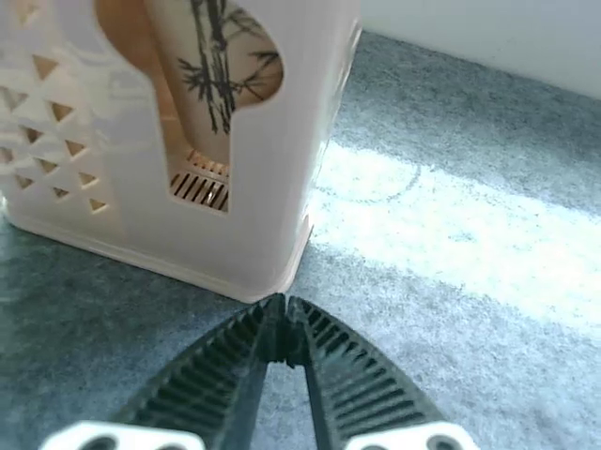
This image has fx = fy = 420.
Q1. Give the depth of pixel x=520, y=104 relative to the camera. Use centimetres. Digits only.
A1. 34.5

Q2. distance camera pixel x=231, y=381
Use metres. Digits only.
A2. 0.091

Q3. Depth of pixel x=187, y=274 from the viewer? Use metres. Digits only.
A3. 0.189

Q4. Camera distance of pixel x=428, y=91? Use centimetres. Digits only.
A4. 33.2

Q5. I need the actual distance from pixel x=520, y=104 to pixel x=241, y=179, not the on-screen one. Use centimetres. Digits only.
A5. 29.7

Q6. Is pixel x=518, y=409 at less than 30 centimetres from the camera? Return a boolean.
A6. True

